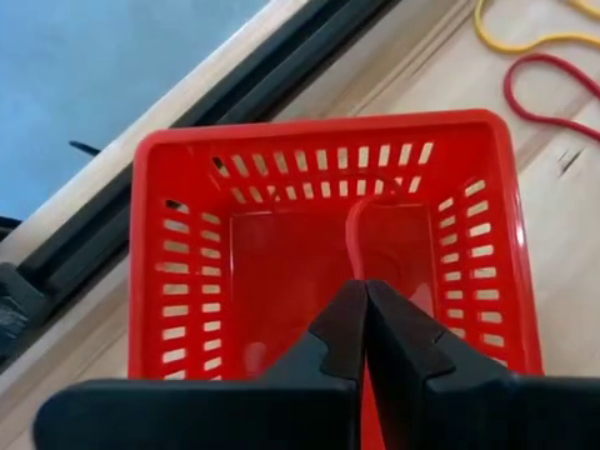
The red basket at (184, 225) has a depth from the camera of 145mm.
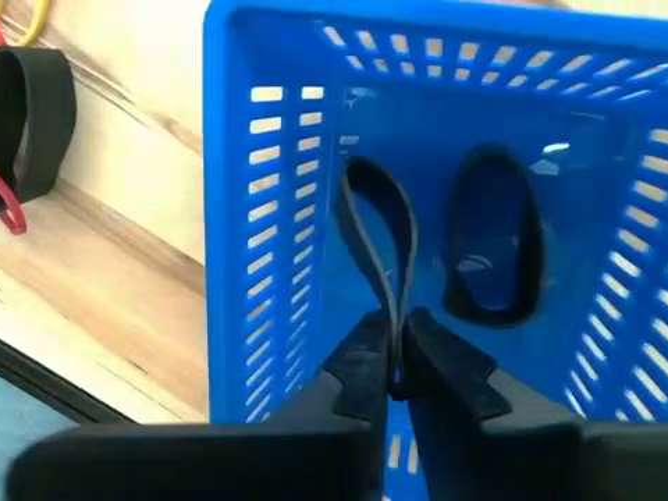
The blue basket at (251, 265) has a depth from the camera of 113mm.
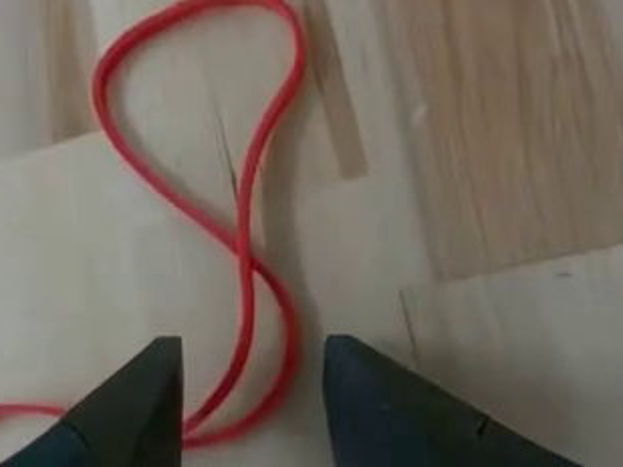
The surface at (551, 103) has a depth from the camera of 118mm.
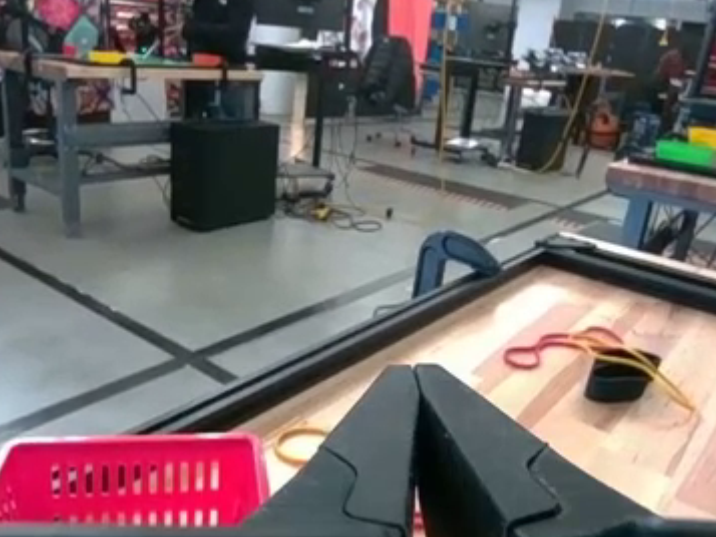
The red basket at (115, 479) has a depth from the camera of 287mm.
